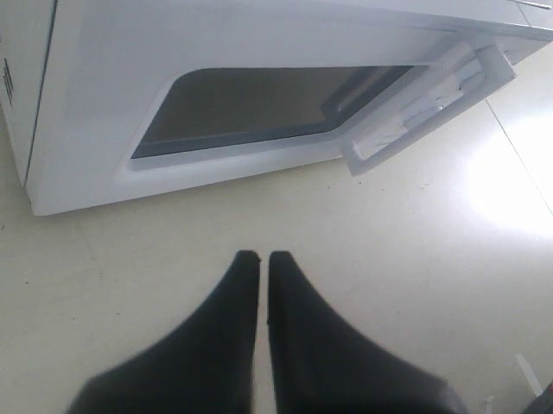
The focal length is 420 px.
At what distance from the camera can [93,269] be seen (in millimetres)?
350

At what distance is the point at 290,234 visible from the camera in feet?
1.522

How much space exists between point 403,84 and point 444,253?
281 mm

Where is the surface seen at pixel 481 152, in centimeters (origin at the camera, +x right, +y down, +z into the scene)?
(35.6, -6.1, 73.8)

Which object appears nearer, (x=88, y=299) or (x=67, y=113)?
(x=67, y=113)

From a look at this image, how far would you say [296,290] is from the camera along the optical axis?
0.307 feet

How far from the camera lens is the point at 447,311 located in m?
0.530

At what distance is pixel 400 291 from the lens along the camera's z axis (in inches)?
19.95

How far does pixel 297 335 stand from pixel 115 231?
33.0cm

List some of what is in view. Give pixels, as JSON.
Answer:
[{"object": "door", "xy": [258, 44]}]

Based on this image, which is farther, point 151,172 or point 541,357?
point 541,357

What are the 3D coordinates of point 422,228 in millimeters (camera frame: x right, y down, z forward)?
(200, 54, 577)

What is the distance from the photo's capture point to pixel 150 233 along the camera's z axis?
0.386 meters

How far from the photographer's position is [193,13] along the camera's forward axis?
0.181 meters

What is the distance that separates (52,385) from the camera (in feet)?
0.998

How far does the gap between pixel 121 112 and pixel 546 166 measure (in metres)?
0.853

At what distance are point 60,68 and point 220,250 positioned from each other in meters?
0.254

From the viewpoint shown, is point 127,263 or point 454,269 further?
point 454,269
